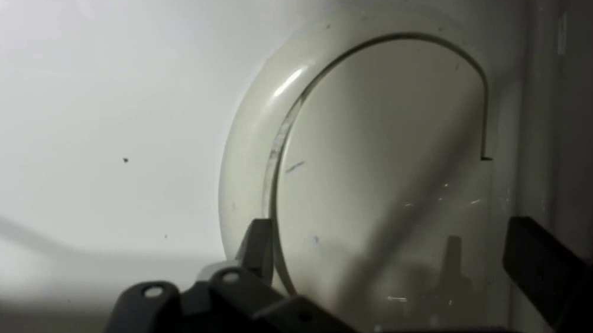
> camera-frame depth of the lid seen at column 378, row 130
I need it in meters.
0.175 meters.
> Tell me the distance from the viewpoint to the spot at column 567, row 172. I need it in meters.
0.252 meters.
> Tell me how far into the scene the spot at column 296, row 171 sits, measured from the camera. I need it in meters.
0.161 meters.
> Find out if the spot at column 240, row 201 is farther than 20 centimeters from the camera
No.
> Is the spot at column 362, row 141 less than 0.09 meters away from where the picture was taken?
No.
